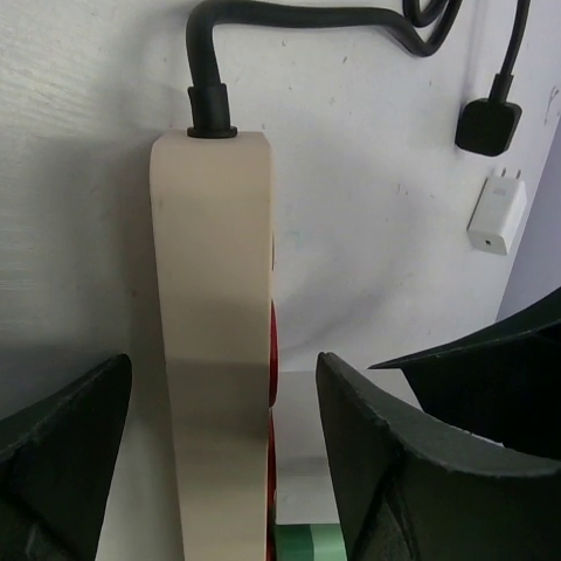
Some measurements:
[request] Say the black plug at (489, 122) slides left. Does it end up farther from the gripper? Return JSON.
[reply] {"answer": false}
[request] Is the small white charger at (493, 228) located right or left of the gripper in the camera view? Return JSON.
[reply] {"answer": "right"}
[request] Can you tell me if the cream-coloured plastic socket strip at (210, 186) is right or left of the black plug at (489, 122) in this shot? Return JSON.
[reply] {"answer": "left"}
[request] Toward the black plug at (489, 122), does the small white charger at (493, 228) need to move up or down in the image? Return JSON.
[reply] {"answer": "up"}
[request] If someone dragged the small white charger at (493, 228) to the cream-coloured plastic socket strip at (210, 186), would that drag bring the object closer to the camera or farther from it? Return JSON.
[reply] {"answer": "closer"}
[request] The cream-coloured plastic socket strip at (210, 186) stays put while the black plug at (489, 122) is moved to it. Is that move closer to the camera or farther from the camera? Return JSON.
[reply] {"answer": "closer"}
